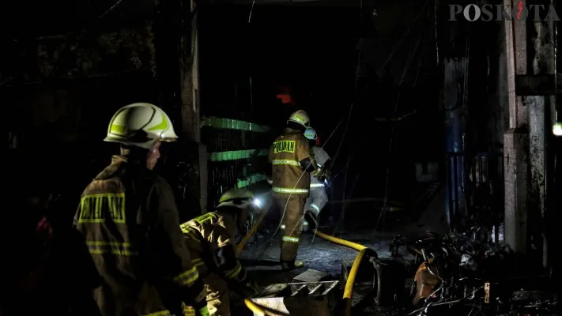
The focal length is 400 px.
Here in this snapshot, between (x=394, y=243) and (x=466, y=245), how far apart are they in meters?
1.97

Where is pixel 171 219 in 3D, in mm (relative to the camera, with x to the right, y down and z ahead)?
(-781, 439, 2838)

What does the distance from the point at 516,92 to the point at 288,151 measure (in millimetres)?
3789

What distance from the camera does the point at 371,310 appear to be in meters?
5.24

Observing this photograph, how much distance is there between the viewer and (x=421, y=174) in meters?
16.4

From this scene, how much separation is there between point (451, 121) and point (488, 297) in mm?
7801

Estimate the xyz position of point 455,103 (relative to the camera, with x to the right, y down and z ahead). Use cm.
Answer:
(486, -153, 1103)

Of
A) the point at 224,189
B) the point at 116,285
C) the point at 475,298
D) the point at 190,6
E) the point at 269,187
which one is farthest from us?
the point at 269,187

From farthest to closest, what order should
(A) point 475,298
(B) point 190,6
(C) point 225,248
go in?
(B) point 190,6 > (A) point 475,298 > (C) point 225,248

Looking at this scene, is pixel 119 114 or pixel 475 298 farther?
pixel 475 298

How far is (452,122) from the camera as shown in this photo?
1154 centimetres

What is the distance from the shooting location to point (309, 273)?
584 cm

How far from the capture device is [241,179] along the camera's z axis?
31.9 ft

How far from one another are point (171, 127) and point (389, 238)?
7349mm

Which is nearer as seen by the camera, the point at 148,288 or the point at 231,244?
the point at 148,288

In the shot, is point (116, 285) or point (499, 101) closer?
point (116, 285)

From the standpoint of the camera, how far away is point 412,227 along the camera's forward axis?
1098 centimetres

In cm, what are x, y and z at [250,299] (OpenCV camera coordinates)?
(-32, 150, 418)

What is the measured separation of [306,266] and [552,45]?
218 inches

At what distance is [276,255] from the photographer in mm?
8070

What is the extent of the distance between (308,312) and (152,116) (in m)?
2.46

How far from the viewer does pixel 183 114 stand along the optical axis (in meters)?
6.07

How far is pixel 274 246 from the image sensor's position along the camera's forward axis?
8.87 m
